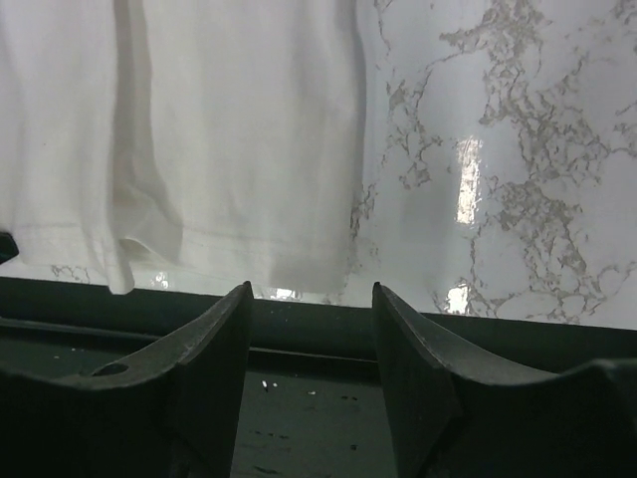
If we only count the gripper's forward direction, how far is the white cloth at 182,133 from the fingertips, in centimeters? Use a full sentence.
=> The forward offset of the white cloth at 182,133 from the gripper's fingertips along the tool axis is 7 centimeters.
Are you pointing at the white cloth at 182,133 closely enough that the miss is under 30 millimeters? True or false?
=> false
